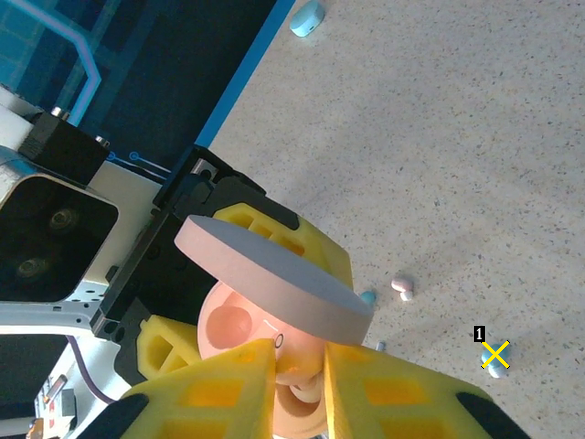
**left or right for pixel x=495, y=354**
right

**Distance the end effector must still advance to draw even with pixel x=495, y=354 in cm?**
16

